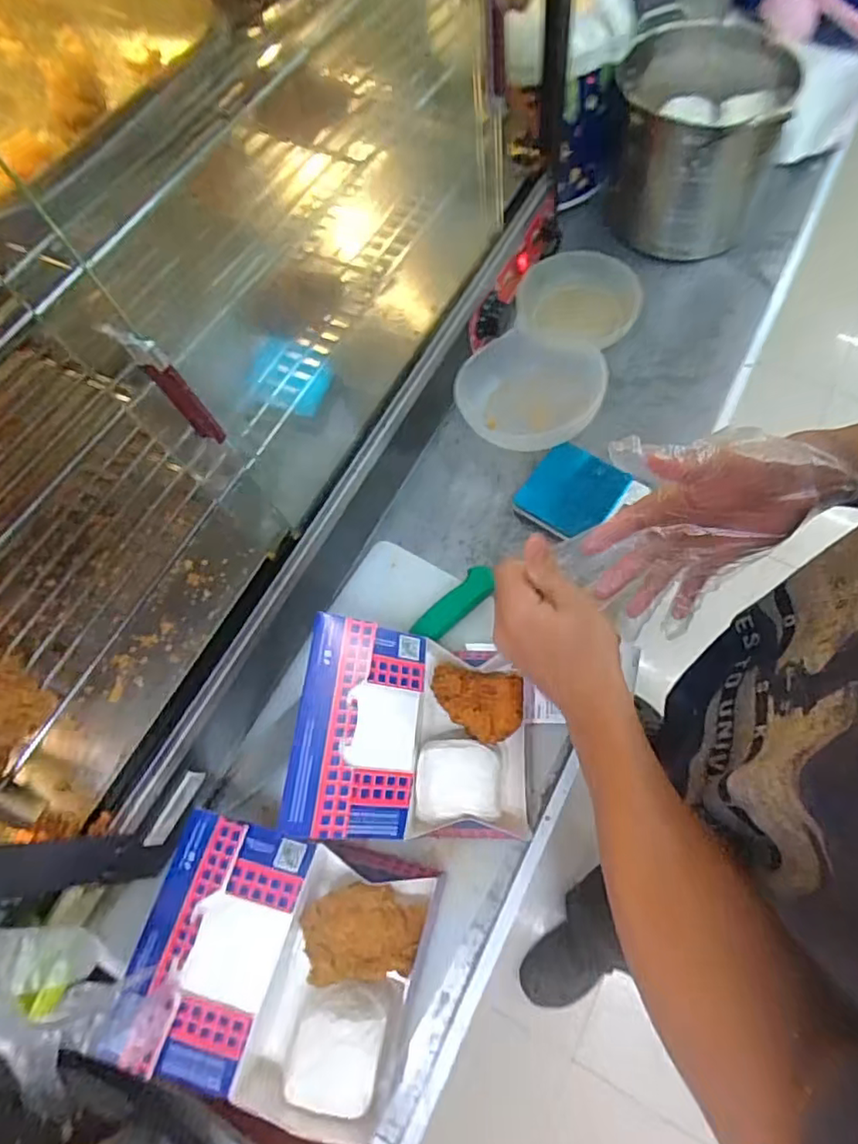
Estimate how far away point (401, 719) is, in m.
0.480
